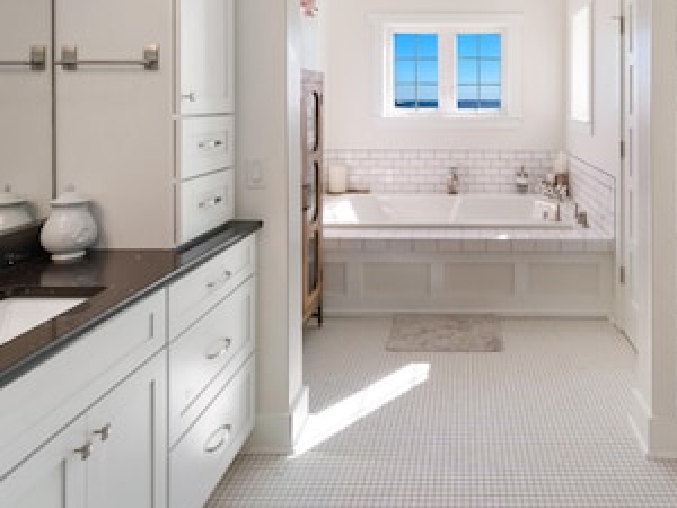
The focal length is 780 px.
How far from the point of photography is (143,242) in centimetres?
277

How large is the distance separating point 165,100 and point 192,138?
0.59 feet

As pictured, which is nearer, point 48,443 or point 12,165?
point 48,443

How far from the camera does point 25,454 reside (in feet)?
5.23

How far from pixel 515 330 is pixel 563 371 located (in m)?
0.79

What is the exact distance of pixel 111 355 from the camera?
1941mm

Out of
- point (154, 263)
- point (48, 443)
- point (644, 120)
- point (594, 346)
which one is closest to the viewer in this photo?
point (48, 443)

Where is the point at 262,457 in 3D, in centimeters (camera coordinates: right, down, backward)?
(-29, 81, -334)

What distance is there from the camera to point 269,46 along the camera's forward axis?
126 inches

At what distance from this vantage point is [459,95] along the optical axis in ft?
22.6

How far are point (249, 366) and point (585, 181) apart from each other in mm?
3466

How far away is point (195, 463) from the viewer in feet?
8.41

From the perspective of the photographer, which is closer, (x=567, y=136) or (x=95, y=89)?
(x=95, y=89)

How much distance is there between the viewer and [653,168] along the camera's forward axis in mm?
3012

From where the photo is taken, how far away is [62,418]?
1718 millimetres

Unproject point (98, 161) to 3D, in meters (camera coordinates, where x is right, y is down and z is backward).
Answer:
(-0.79, -0.32, -2.79)

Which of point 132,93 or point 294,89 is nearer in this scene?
point 132,93

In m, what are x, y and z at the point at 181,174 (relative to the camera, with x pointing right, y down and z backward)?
(-0.52, -0.28, -2.76)

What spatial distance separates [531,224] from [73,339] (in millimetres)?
4281

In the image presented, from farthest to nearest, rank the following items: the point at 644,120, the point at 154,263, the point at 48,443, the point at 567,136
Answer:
1. the point at 567,136
2. the point at 644,120
3. the point at 154,263
4. the point at 48,443

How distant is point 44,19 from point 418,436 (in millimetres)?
2151

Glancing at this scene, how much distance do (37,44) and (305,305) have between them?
8.21 feet

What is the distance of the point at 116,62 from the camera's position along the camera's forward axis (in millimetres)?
2725
